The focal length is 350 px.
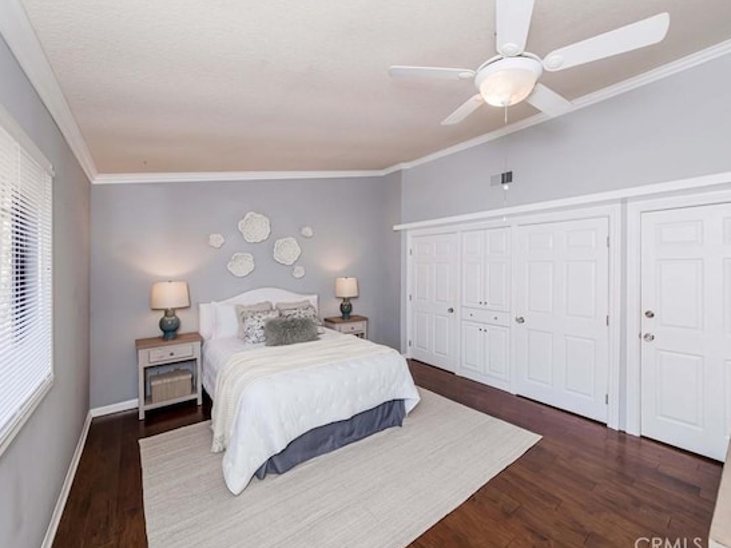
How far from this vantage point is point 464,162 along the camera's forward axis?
13.9ft

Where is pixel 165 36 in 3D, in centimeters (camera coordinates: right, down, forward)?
(-102, -122, 184)

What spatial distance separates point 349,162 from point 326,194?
0.66 metres

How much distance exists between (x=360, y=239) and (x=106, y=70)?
3.62 metres

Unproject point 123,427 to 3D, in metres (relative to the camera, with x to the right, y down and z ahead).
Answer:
(-2.24, 1.43, 3.37)

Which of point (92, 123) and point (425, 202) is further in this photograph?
point (425, 202)

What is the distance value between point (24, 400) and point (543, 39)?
3.30m

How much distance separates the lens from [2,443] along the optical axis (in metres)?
1.36

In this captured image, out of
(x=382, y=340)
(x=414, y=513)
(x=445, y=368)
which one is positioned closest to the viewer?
(x=414, y=513)

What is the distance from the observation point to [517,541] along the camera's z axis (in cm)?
184

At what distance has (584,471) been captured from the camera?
2.40 m

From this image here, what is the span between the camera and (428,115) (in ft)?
10.2

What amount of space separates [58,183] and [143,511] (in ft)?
7.07

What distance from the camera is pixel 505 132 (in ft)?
12.2

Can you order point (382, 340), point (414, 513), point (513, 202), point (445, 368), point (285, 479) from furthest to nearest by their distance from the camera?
point (382, 340), point (445, 368), point (513, 202), point (285, 479), point (414, 513)

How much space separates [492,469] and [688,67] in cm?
329

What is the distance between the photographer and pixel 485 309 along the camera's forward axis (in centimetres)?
410

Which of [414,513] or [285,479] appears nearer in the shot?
[414,513]

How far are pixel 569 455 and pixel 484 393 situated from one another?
1.27 metres

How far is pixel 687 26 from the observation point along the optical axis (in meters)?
2.05

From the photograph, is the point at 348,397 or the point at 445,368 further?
the point at 445,368

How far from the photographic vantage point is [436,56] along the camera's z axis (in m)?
2.16

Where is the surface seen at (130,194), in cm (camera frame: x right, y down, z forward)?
(-255, -87, 394)
